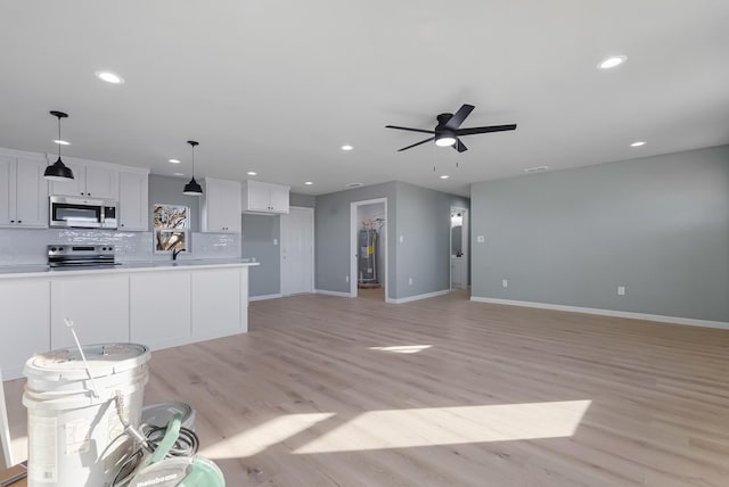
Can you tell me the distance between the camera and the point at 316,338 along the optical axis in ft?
14.2

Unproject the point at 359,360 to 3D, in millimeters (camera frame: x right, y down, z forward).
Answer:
(-53, 1196, 3477)

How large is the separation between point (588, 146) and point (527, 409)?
3.79 metres

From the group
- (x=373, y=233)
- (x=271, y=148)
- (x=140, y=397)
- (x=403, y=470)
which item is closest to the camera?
(x=140, y=397)

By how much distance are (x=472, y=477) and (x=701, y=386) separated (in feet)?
8.04

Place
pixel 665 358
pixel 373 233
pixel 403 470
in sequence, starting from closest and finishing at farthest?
1. pixel 403 470
2. pixel 665 358
3. pixel 373 233

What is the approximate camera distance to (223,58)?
8.00 ft

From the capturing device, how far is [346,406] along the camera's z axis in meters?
2.48

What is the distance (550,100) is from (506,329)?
2.96 meters

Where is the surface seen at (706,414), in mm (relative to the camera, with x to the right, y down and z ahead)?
(2353, 1178, 2332)

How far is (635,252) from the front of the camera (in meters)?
5.32

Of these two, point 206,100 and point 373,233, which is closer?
point 206,100

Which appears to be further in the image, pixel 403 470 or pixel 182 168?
pixel 182 168

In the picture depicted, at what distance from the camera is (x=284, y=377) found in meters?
3.05

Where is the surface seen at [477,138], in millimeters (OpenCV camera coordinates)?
(1408, -1309, 4215)

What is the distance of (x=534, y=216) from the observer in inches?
250

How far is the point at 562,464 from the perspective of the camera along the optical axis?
1.83m

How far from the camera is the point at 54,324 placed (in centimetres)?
323

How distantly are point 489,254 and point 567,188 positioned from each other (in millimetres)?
1856

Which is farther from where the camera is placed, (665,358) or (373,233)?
(373,233)

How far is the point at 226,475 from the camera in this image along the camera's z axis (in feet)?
5.75

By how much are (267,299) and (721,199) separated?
7.81m

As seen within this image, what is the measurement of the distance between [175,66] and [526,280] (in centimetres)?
627
